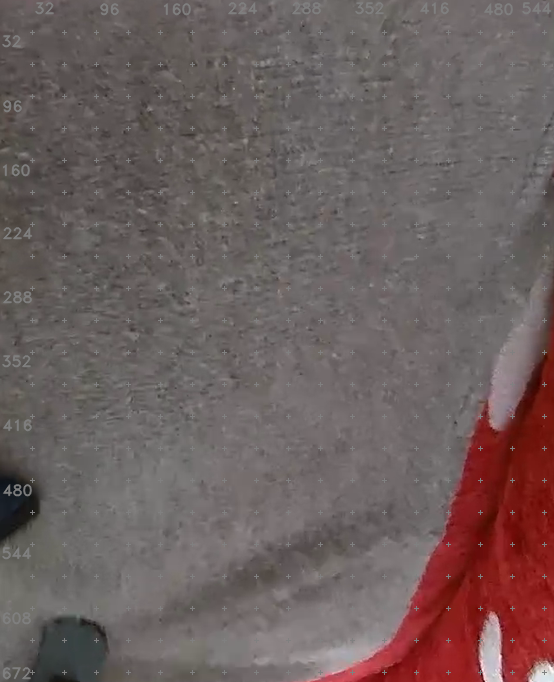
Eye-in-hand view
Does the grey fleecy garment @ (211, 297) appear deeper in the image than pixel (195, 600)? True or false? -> False.
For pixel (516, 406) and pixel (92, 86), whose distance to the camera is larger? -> pixel (516, 406)
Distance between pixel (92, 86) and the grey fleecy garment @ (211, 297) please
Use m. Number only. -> 0.049
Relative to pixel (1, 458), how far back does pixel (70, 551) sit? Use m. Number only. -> 0.022
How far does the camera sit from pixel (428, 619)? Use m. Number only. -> 0.274
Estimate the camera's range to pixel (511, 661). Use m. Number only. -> 0.166
